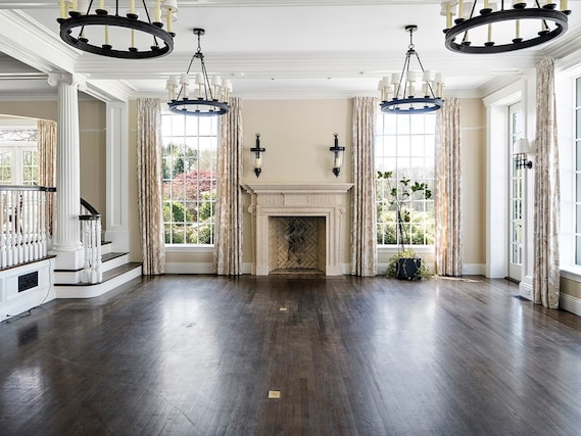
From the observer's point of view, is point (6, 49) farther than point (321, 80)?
No

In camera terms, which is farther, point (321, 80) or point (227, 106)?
point (321, 80)

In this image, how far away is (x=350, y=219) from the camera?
913 centimetres

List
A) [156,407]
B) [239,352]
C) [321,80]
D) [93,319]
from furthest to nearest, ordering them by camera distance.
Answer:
[321,80] > [93,319] > [239,352] > [156,407]

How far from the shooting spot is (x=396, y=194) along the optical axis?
917 cm

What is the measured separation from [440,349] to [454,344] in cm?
25

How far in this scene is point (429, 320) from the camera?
562 centimetres

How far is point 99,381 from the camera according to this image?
3.66 metres

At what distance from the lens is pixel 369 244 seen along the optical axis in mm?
8996

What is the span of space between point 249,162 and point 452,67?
395 cm

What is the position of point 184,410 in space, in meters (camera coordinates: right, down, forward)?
(-0.69, 1.24, 3.13)

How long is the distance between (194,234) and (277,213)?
1.73 meters

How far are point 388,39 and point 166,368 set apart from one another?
4.86 metres

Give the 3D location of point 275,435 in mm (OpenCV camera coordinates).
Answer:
(-89, 1255, 2813)

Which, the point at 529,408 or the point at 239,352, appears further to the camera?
the point at 239,352

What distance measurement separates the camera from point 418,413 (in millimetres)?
3136

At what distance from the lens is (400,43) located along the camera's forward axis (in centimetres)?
654

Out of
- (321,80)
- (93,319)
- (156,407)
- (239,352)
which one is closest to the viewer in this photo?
(156,407)

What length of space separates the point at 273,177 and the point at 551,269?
488cm

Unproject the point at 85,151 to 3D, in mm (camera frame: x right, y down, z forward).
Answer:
(-3936, -1272, 9282)

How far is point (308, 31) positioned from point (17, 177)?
23.1ft

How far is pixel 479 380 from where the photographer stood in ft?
12.2

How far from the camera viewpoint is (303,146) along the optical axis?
9154 mm
